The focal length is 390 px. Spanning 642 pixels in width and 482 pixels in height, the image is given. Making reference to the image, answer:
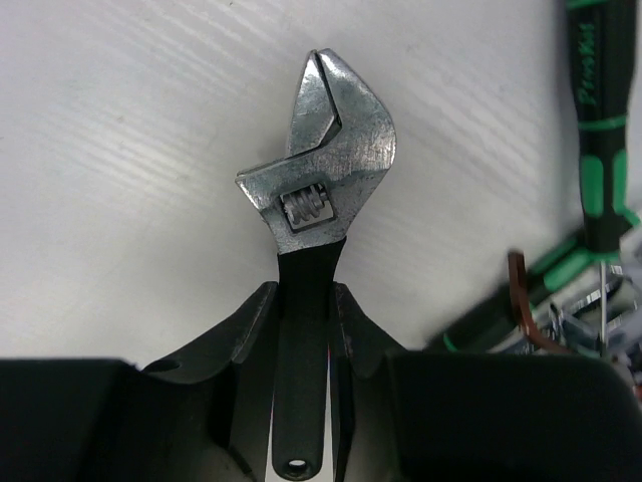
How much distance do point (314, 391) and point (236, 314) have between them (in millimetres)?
67

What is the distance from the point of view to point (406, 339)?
178 millimetres

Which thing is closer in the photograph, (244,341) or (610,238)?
(244,341)

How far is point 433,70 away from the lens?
0.403 feet

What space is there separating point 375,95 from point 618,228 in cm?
9.5

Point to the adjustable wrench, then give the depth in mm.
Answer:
[326,170], 119 mm

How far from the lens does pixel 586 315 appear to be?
0.536 feet

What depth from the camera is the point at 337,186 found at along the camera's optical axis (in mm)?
121

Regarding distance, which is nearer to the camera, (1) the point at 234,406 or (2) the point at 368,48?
(1) the point at 234,406

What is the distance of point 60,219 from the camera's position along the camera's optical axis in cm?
14.3

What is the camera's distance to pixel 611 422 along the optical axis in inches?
1.21

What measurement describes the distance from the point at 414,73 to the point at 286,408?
0.133 m

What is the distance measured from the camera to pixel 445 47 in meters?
0.120

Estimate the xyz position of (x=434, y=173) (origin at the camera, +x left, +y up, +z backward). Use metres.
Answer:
(-0.042, 0.026, -0.139)

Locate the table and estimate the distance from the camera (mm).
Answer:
(120, 151), 132 mm

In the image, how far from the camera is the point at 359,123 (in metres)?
0.116

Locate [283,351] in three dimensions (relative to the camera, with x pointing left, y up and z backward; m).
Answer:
(0.013, -0.040, -0.151)

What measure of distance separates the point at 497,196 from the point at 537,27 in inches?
2.16

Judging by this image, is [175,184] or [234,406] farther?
[175,184]
